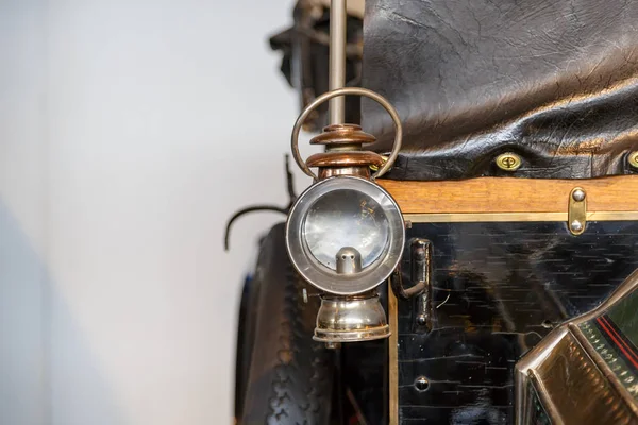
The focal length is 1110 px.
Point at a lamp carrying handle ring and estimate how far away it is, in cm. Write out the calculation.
Pixel: (346, 92)
Endpoints: (292, 129), (400, 122)
Apparent size = √((400 − 292)² + (129 − 122)²) = 108 px
Real size ≈ 12.5 cm
Distance from the camera = focal length × real size ÷ apparent size = 1110 × 12.5 ÷ 108 = 128.5 cm
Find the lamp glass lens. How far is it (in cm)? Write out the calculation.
Pixel: (346, 226)
Endpoints: (304, 226), (388, 226)
Apparent size = 388 − 304 = 84 px
Real size ≈ 9.5 cm
Distance from the camera = focal length × real size ÷ apparent size = 1110 × 9.5 ÷ 84 = 125.5 cm
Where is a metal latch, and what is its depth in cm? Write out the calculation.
Pixel: (577, 210)
Endpoints: (575, 235), (578, 187)
Apparent size = √((578 − 575)² + (235 − 187)²) = 48 px
Real size ≈ 5.8 cm
Distance from the camera = focal length × real size ÷ apparent size = 1110 × 5.8 ÷ 48 = 134.1 cm
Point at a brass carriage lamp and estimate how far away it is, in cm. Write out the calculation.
Pixel: (346, 227)
Endpoints: (341, 89), (348, 340)
Apparent size = √((348 − 341)² + (340 − 89)²) = 251 px
Real size ≈ 28.3 cm
Distance from the camera = focal length × real size ÷ apparent size = 1110 × 28.3 ÷ 251 = 125.2 cm
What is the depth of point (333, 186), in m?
1.237
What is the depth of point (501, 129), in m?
1.342
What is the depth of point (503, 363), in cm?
134.4
